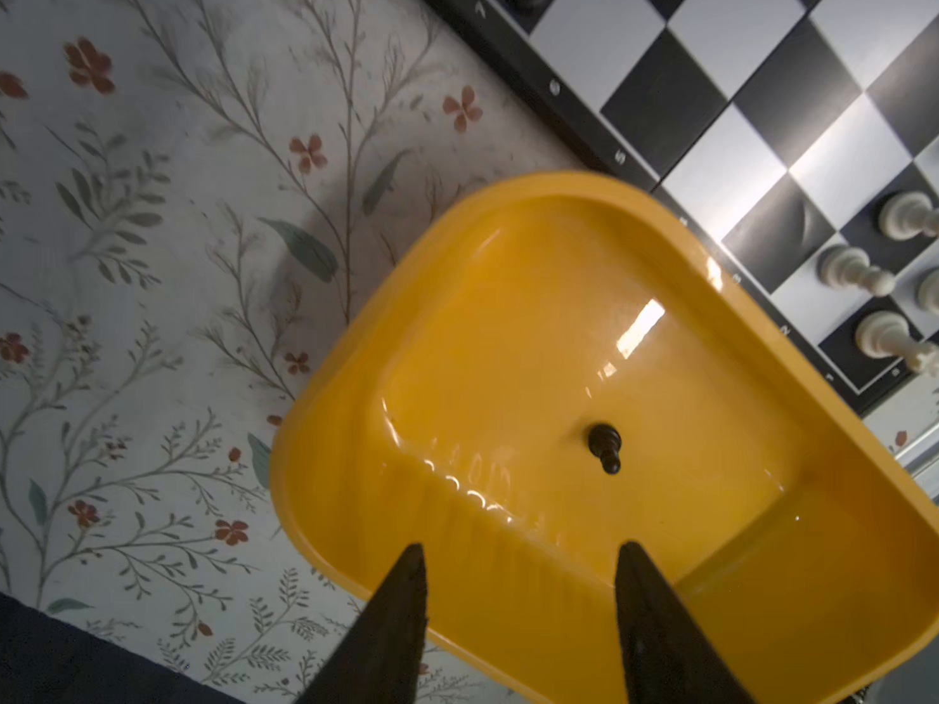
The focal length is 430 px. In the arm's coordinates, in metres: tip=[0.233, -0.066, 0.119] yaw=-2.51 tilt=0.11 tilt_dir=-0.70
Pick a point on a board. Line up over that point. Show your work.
Board: pixel (775, 81)
Going straight down, the gripper lands at: (521, 358)
Gap right in the picture ≈ 0.087 m
Gap up in the picture ≈ 0.101 m
Picture right, in the arm's axes = (cos(yaw), sin(yaw)) = (cos(-2.51), sin(-2.51)) = (-0.807, -0.590)
Picture up, in the arm's axes = (-sin(yaw), cos(yaw)) = (0.590, -0.807)
Move = gap right · picture right + gap up · picture up = 0.087 · (-0.807, -0.590) + 0.101 · (0.590, -0.807) = (-0.011, -0.133) m
Goal = tip + move = (0.233, -0.066) + (-0.011, -0.133) = (0.222, -0.199) m
Distance to move = √((-0.011)² + (-0.133)²) = 0.133 m
Lined up before the move (within 0.02 m)? 0.133 ≥ 0.02, so no
